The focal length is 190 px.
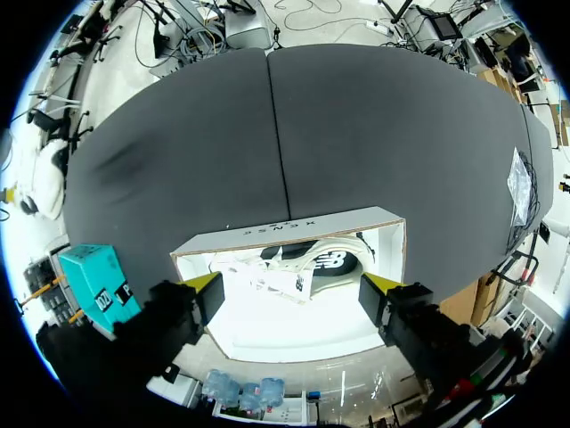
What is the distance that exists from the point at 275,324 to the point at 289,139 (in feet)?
1.294

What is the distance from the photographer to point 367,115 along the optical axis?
0.304m

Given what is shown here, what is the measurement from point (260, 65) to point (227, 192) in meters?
0.267

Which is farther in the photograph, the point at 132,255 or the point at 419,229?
the point at 132,255

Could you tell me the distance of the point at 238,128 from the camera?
1.050ft

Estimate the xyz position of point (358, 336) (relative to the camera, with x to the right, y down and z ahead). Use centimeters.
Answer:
(16.1, 29.3, 34.1)

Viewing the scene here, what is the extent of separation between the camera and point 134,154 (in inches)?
13.22

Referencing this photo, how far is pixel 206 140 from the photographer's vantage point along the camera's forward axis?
32.6 centimetres

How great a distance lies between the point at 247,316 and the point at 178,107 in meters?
0.499

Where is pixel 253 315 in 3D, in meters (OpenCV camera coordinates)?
(-0.082, 0.242, 0.378)

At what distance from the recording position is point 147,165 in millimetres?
340

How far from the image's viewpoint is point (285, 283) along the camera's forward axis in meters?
0.252

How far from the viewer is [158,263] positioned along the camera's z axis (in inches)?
15.26

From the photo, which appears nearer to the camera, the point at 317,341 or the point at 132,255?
the point at 317,341

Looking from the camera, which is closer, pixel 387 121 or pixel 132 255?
pixel 387 121

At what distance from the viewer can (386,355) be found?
0.341 meters

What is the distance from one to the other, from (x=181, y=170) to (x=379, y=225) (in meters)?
0.380

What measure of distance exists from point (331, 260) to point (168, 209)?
0.356 metres

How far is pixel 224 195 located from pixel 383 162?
1.021 feet

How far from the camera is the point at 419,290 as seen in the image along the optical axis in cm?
6.5

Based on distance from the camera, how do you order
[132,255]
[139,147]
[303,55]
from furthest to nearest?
1. [132,255]
2. [139,147]
3. [303,55]

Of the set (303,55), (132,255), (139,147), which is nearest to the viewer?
(303,55)

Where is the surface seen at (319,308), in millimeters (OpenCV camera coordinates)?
(66, 214, 367)
